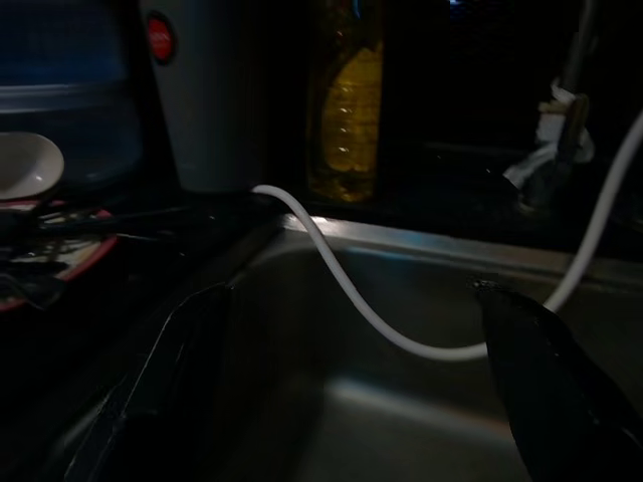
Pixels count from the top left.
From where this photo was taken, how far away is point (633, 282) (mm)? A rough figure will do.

About 344 mm.

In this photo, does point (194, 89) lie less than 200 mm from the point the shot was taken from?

nope

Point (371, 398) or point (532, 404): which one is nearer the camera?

Point (532, 404) is closer.

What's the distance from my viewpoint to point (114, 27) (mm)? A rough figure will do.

The camera is 490 mm from point (114, 27).

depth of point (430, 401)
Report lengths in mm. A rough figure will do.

Estimated at 438 mm.

